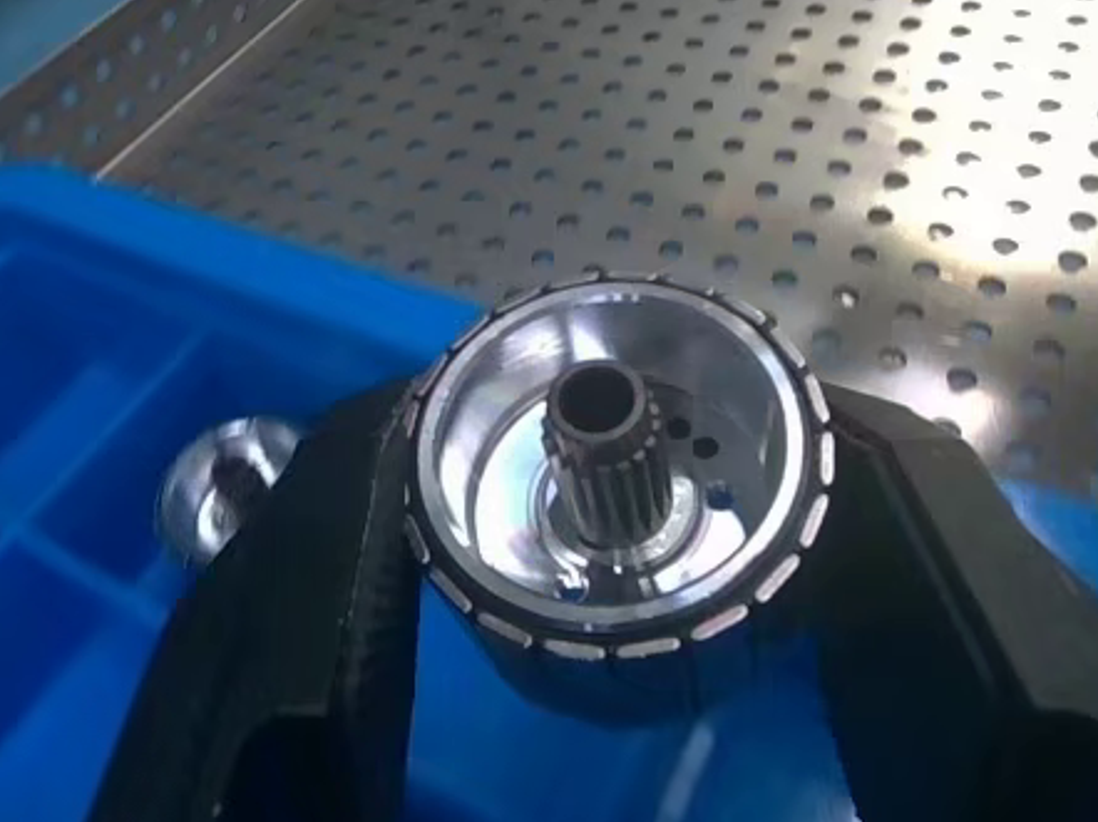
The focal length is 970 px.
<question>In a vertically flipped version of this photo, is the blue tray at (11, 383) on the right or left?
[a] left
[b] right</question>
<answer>[a]</answer>
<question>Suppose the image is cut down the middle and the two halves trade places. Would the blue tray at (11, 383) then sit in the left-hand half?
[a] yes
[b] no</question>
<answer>[b]</answer>
